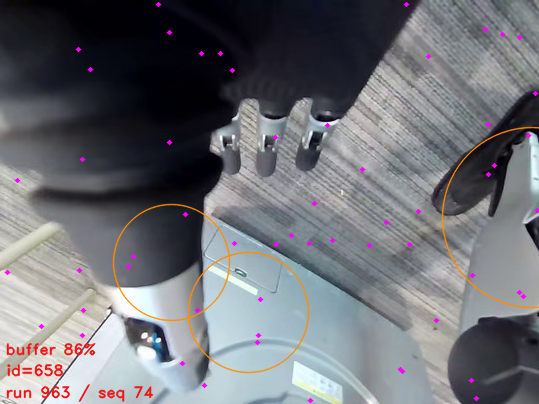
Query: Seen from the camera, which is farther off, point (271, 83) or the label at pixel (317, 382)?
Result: The label at pixel (317, 382) is the farther one.
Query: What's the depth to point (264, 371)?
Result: It's roughly 37.2 cm from the lens.
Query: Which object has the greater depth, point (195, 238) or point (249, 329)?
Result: The more distant is point (249, 329).
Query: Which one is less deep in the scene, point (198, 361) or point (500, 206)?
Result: Point (198, 361) is the nearer one.
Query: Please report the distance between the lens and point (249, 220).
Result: The camera is 52.0 cm from point (249, 220).
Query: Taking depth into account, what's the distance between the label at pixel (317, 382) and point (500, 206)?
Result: They're about 36.3 cm apart.
